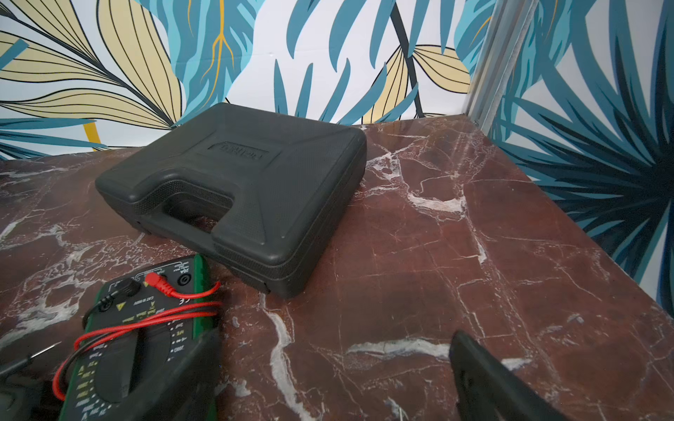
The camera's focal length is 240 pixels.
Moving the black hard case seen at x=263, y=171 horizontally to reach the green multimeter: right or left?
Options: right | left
left

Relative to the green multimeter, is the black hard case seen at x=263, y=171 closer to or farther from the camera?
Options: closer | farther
farther

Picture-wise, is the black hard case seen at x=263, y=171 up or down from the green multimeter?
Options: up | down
up

